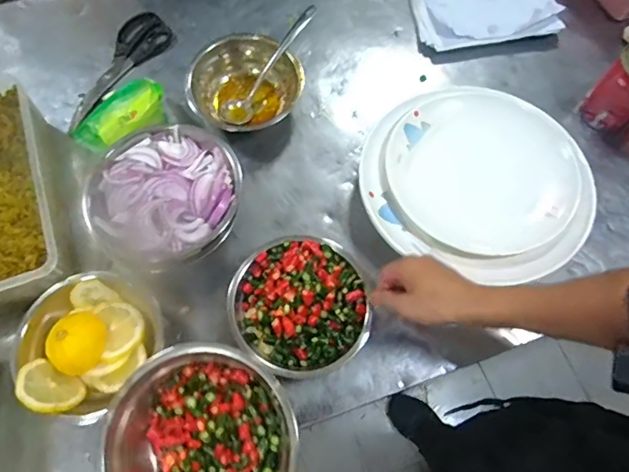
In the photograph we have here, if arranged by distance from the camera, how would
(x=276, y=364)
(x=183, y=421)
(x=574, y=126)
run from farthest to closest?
(x=574, y=126) > (x=276, y=364) > (x=183, y=421)

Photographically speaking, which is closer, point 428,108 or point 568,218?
point 568,218

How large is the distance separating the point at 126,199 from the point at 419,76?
1.553 feet

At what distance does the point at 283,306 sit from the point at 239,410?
0.120 metres

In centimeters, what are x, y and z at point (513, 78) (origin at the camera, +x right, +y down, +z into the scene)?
(30.9, -24.7, 77.5)

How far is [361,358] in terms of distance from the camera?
604 mm

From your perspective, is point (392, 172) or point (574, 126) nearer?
point (392, 172)

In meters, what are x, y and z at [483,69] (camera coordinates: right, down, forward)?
(0.261, -0.259, 0.767)

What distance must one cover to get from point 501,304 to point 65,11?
0.781 m

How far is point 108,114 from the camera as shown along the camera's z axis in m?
0.634

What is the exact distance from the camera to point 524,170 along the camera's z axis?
662mm

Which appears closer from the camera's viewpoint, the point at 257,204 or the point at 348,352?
the point at 348,352

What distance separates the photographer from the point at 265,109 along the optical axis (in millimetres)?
734

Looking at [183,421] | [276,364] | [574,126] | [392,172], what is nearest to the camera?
[183,421]

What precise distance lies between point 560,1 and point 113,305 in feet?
2.693

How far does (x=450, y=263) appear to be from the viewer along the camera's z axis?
620 mm

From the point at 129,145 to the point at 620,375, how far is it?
0.576 meters

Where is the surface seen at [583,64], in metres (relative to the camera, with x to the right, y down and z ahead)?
(0.427, -0.275, 0.795)

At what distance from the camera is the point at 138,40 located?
760mm

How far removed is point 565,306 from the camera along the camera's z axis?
45.0 centimetres

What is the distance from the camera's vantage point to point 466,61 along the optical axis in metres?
0.763

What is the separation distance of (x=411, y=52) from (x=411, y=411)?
936mm

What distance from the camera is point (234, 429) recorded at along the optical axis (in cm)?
50.6
